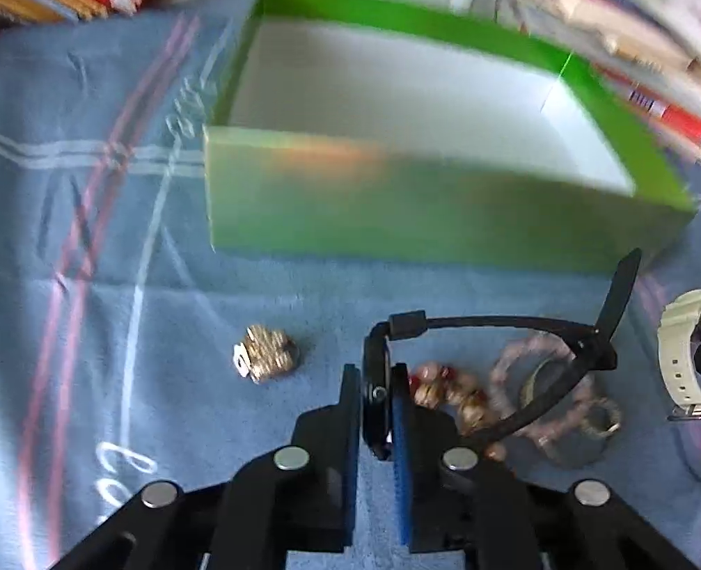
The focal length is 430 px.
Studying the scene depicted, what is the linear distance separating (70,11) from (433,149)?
1.270 feet

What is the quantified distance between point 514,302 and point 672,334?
0.089m

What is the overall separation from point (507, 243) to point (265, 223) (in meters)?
0.121

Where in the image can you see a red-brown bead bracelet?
[452, 393]

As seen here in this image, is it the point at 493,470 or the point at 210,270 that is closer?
the point at 493,470

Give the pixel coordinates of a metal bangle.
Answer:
[578, 438]

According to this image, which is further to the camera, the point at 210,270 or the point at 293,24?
the point at 293,24

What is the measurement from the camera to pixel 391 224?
19.3 cm

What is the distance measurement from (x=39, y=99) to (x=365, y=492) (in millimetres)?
347

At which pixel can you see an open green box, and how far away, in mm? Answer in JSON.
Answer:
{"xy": [428, 159], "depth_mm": 160}

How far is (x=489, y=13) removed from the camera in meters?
0.452

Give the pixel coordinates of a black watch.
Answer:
[484,334]

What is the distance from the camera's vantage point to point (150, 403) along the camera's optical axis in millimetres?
159

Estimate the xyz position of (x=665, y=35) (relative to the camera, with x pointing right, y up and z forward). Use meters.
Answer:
(0.288, 0.228, 0.263)

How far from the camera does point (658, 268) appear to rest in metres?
0.259

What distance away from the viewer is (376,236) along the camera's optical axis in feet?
0.658

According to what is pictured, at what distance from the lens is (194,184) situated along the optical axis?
0.744 feet

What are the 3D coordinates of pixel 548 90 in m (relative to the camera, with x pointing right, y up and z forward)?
(0.181, 0.177, 0.333)

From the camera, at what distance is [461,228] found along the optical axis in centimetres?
19.8

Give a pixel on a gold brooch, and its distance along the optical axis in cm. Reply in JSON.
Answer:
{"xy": [264, 358], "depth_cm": 16.7}

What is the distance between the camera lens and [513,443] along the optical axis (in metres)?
0.178

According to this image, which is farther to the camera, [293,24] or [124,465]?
[293,24]
